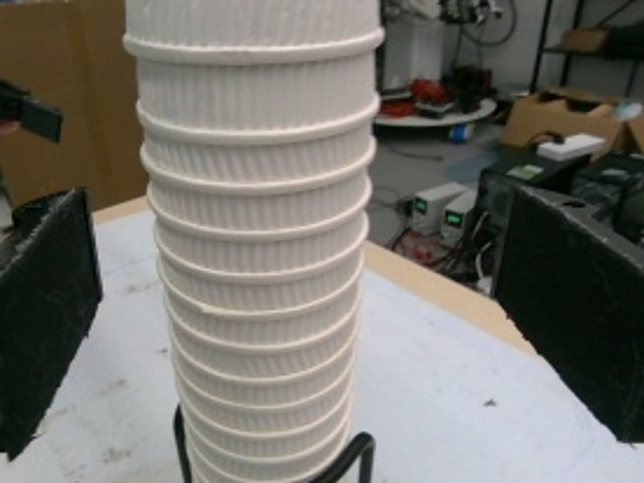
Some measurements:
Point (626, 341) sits 7.9 centimetres from the camera.
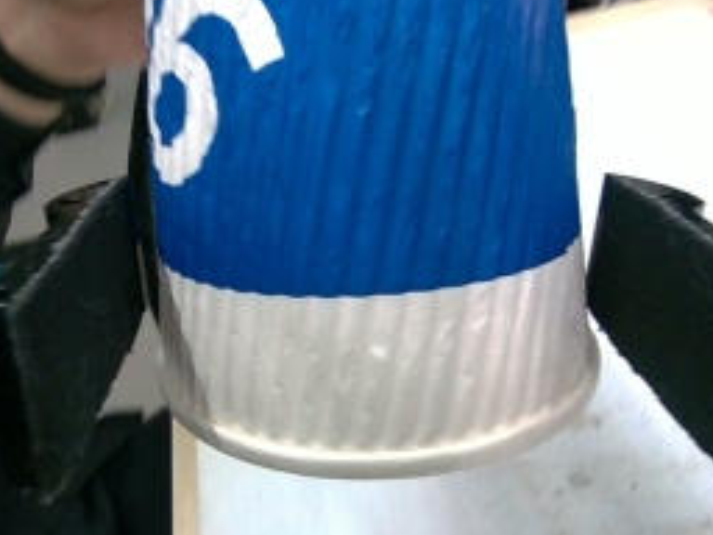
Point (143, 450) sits 39.1 centimetres from the camera.
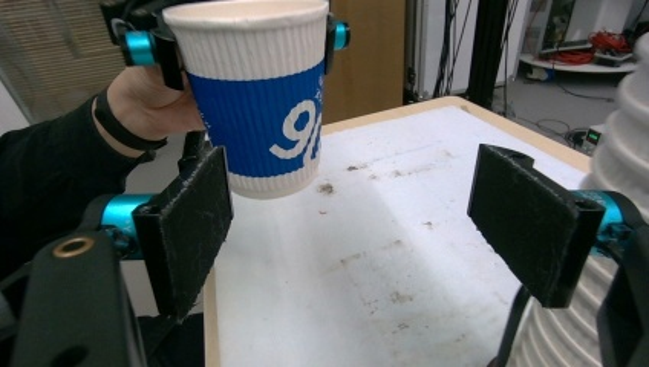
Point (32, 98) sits 224.3 centimetres from the camera.
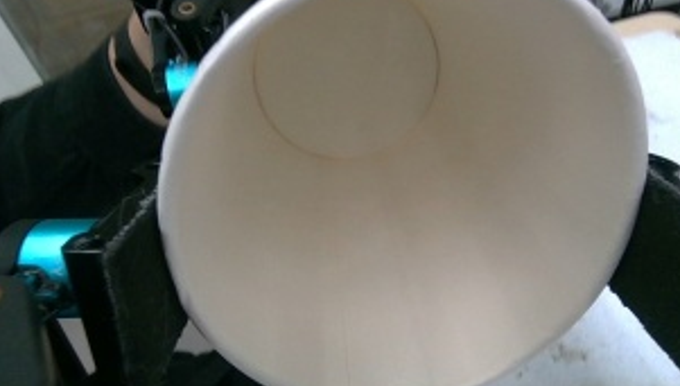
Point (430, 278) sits 11.9 centimetres from the camera.
